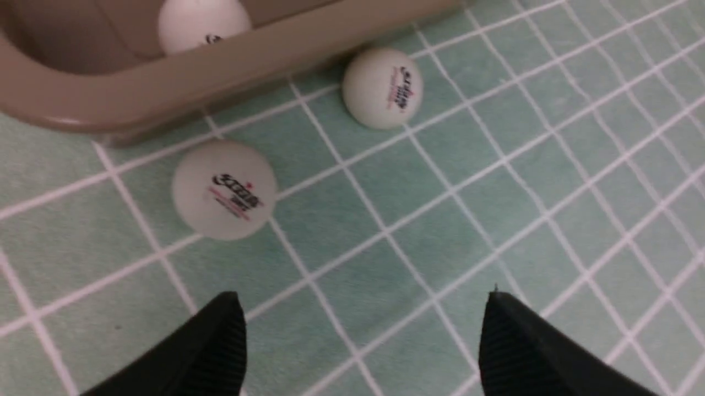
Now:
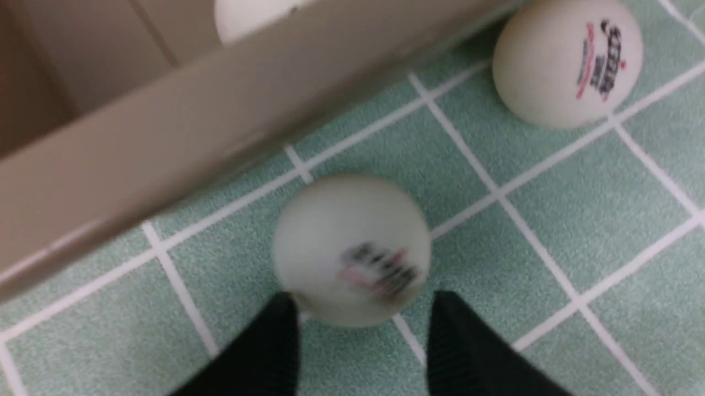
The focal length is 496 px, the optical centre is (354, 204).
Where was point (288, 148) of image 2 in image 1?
[207, 117]
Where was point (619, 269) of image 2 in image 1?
[407, 214]
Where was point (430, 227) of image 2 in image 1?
[301, 179]
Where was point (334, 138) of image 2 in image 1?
[240, 116]
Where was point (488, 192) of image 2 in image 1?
[337, 163]
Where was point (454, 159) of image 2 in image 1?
[318, 140]
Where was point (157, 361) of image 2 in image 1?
[111, 245]
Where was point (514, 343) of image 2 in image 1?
[348, 250]
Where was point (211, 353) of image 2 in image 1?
[151, 244]
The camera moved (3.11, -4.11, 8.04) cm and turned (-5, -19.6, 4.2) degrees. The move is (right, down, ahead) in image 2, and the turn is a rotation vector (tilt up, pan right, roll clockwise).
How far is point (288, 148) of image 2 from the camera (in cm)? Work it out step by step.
Match in image 1: (207, 117)
Lens distortion: small
Without the rotation = (207, 117) rotated by (5, 19.6, -4.2) degrees = (372, 81)
Parallax in x = 372 - 288 = 84 px
Pixels from centre = 372 - 354 = 18 px
Depth = (focal length * move right - pixels from centre * move ahead) / parallax = (496 * 3.11 - 18 * 8.04) / 84 = (1542.56 - 144.72) / 84 = 1397.84 / 84 = 16.6 cm
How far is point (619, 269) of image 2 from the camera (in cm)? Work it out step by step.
Match in image 1: (407, 214)
Lens distortion: small
Without the rotation = (407, 214) rotated by (5, 19.6, -4.2) degrees = (592, 158)
Parallax in y = 158 - 269 = -111 px
Pixels from centre = 158 - 204 = -46 px
Depth = (focal length * move down - pixels from centre * move ahead) / parallax = (496 * (-4.11) - (-46) * 8.04) / (-111) = (-2038.56 - (-369.84)) / (-111) = -1668.72 / (-111) = 15.0 cm
